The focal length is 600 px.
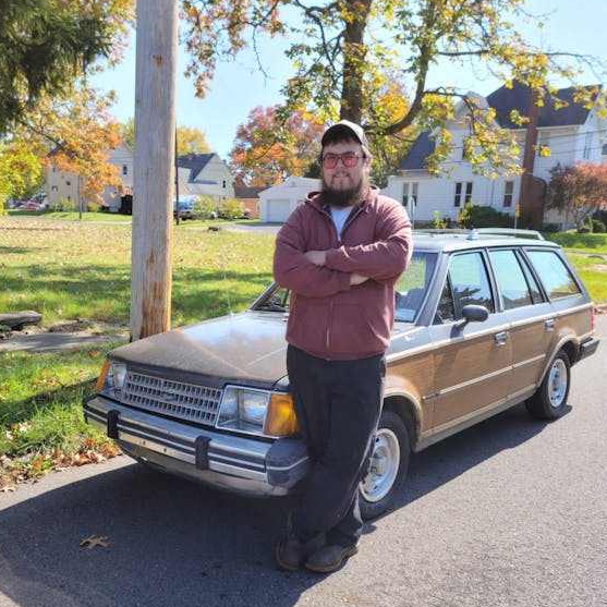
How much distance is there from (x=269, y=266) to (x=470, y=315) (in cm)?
1278

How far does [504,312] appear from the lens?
4.83m

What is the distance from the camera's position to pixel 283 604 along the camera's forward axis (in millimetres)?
2852

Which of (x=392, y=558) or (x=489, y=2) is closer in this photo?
(x=392, y=558)

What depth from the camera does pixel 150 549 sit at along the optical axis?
129 inches

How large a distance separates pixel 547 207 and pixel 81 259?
30255mm

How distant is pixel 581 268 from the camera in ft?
66.3

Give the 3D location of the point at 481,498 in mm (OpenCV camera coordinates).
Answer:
(1176, 1292, 4018)

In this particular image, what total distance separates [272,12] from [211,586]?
12.8m

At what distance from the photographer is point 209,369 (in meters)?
3.36

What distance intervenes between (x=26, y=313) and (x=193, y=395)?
5.65 metres

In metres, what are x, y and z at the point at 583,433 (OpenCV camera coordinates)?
(2.47, 1.14, 5.37)

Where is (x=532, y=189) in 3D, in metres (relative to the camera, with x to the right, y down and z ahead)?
(14.01, -7.01, 37.05)

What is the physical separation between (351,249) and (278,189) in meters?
54.9

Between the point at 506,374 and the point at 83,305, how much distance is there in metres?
6.63

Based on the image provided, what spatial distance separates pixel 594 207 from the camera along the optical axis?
34974 mm

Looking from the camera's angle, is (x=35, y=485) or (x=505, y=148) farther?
(x=505, y=148)

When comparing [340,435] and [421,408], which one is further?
[421,408]

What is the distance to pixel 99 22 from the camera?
12.9 m

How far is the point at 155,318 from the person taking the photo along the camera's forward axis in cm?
526

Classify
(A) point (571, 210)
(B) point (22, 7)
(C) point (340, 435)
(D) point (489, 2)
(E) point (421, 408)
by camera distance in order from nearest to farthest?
(C) point (340, 435) < (E) point (421, 408) < (B) point (22, 7) < (D) point (489, 2) < (A) point (571, 210)

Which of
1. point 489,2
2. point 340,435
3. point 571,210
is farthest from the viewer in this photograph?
point 571,210

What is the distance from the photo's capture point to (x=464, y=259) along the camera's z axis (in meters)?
4.60
